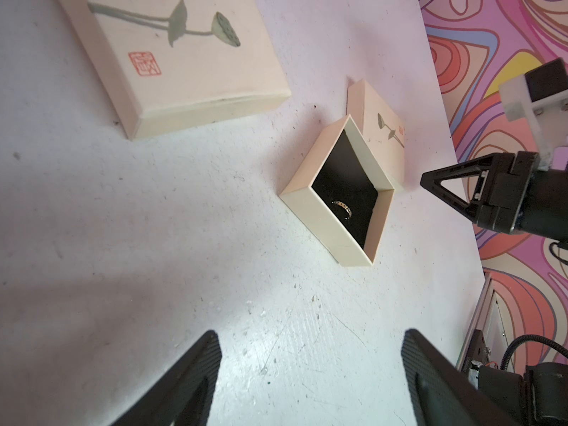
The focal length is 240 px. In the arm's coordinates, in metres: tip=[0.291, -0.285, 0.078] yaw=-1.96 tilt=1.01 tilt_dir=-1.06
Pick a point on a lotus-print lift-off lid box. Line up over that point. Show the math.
Lotus-print lift-off lid box: at (185, 59)
Where the gripper would land: (233, 323)
Error right in the picture ≈ -0.052 m
Error up in the picture ≈ 0.112 m
Picture right, in the arm's axes = (cos(yaw), sin(yaw)) = (cos(-1.96), sin(-1.96)) = (-0.379, -0.925)
Picture up, in the arm's axes = (-sin(yaw), cos(yaw)) = (0.925, -0.379)
Move = error right * picture right + error up * picture up = -0.052 * (-0.379, -0.925) + 0.112 * (0.925, -0.379) = (0.123, 0.006) m
Goal = tip + move = (0.291, -0.285) + (0.123, 0.006) = (0.414, -0.279) m
Length of the move = sqrt(0.123^2 + 0.006^2) = 0.123 m
Lined up already (within 0.02 m)? 0.123 >= 0.02, so no
